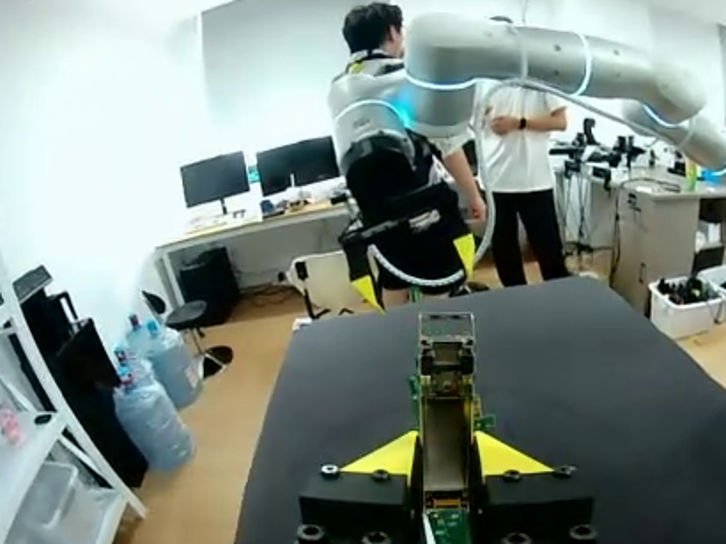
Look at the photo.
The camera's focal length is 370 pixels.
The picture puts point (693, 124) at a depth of 0.413 m.
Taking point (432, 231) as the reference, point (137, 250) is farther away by 1.881 m.
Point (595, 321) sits 0.581 m from the camera.
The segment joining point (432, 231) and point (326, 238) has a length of 2.760 m.
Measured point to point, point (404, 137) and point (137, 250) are 2.492 m apart.
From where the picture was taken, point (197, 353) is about 2.330 m away.
